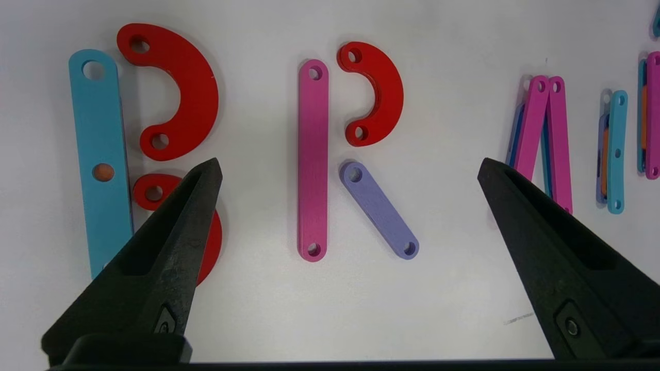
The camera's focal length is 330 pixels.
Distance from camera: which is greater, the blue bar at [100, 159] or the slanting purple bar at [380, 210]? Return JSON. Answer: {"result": "slanting purple bar"}
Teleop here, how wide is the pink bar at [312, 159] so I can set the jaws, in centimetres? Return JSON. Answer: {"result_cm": 1.9}
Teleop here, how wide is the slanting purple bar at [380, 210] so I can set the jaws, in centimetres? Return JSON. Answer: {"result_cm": 1.9}
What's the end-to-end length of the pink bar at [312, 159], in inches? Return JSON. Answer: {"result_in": 5.1}
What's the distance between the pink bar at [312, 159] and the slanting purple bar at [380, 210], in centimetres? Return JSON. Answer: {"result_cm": 6.1}
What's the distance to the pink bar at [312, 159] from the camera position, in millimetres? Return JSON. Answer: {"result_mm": 213}
